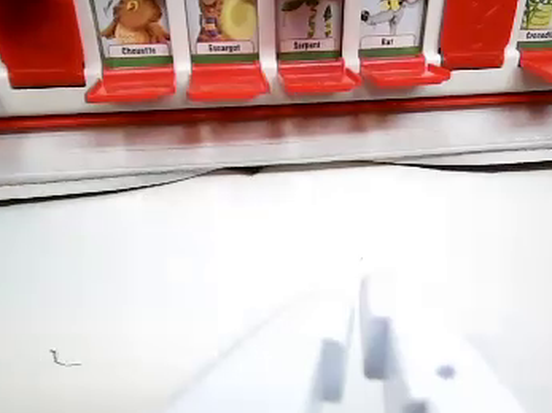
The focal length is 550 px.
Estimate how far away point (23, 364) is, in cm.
20.3
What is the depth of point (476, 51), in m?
0.216
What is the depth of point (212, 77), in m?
0.208
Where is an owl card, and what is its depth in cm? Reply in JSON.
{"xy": [129, 11], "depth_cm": 20.0}
